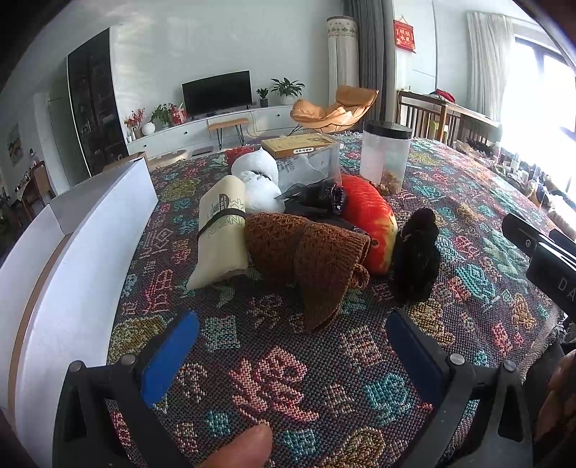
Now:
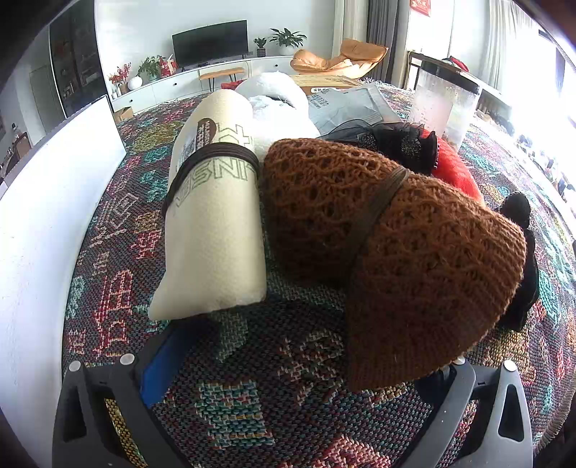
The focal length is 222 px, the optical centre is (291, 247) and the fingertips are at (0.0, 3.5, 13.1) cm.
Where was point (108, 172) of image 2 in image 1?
[148, 213]
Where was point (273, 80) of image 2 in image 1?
[256, 158]
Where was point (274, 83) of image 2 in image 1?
[256, 160]
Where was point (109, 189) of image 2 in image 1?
[149, 225]
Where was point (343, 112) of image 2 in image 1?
[301, 174]
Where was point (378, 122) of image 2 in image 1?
[323, 179]
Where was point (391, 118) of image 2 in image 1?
[335, 174]
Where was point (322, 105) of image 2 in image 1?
[290, 170]
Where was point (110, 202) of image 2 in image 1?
[152, 233]
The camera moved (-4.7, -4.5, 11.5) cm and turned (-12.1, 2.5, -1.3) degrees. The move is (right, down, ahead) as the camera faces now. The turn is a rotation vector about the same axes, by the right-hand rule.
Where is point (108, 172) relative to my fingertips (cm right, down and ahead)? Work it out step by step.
Match in image 1: (148, 213)
Lens distortion: too large to triangulate
Depth by eye ~ 19.4 cm
Right of the camera ~ -22.9 cm
Down from the camera ~ -9.3 cm
From the fingertips = (right, down, depth) - fingertips = (-22.9, -9.3, 19.4) - (0.0, 3.5, 13.1) = (-22.9, -12.8, 6.3) cm
Is that point where the fingertips would close? no
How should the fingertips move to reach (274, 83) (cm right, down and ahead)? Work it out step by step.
Match in image 1: (256, 160)
Lens distortion: large, but it mostly cancels out here
Without the rotation = (256, 160) rotated by (12.1, -2.5, 1.3) degrees = (244, 98)
Disparity in x = 244 - 274 = -30 px
Pixels from centre = 244 - 291 = -47 px
Depth = (focal length * move right - pixels from centre * move ahead) / disparity = (222 * (-4.7) - (-47) * 11.5) / (-30) = (-1043.4 - (-540.5)) / (-30) = -502.9 / (-30) = 16.8 cm
Right of the camera ~ -1.6 cm
Down from the camera ~ -15.6 cm
From the fingertips = (right, down, depth) - fingertips = (-1.6, -15.6, 16.8) - (0.0, 3.5, 13.1) = (-1.6, -19.1, 3.7) cm
Is that point where the fingertips would close? no
